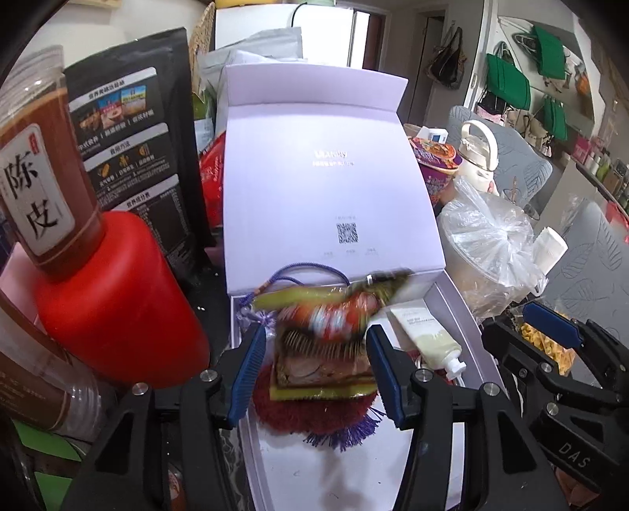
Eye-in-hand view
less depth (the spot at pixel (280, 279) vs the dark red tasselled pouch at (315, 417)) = dark red tasselled pouch at (315, 417)
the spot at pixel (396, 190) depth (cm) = 24.1
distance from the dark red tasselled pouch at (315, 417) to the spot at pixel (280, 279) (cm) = 11.3
